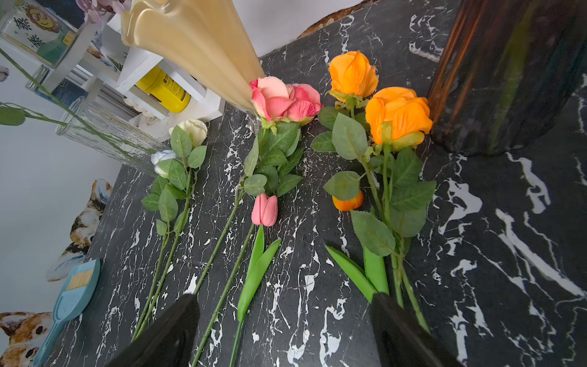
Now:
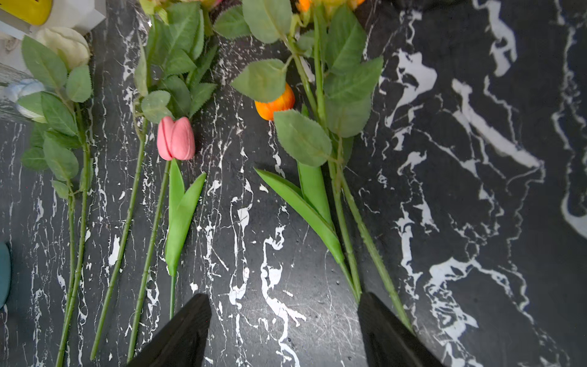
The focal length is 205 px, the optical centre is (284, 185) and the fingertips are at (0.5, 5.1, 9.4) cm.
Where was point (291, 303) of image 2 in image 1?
out of view
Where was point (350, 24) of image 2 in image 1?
[410, 158]
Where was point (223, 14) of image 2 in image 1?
[317, 136]
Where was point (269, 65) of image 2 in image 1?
[348, 175]
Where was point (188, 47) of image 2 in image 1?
[284, 148]
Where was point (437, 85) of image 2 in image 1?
[483, 210]
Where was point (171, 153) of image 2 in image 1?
[261, 220]
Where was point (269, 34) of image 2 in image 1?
[349, 153]
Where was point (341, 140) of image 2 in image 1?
[403, 240]
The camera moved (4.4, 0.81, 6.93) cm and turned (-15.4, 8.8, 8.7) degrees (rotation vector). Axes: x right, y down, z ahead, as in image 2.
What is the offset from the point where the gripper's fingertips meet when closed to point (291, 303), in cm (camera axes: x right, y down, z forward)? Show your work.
Same point in image 1: out of view, so can't triangulate
Depth ≈ 18.8 cm
Right of the camera ≈ 0.6 cm
Down from the camera ≈ 10.0 cm
Offset = (right, down, depth) − fingertips = (0.6, 10.0, 18.8) − (0.5, 5.1, 9.4) = (0.1, 4.9, 9.4) cm
Would closing now pinch that exact spot? no
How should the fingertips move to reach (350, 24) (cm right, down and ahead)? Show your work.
Same point in image 1: (410, 158)
Lens distortion: small, but non-square pixels can throw off triangulation
Depth ≈ 16.3 cm
Right of the camera ≈ 5.2 cm
Down from the camera ≈ -12.0 cm
Offset = (right, down, depth) − fingertips = (5.2, -12.0, 16.3) − (0.5, 5.1, 9.4) = (4.7, -17.1, 6.9) cm
Would closing now pinch that exact spot? no
